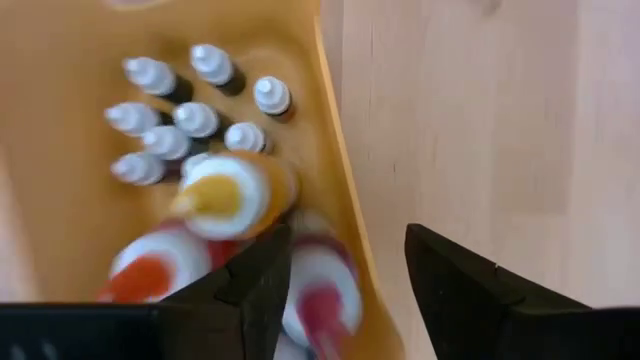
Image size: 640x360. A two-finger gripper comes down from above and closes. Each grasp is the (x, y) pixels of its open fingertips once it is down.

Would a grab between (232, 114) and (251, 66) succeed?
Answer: No

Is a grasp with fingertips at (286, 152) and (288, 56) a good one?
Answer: No

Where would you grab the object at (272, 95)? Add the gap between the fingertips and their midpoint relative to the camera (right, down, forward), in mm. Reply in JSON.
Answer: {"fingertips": [[277, 133], [282, 75]], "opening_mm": 35, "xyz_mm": [-26, -47, 193]}

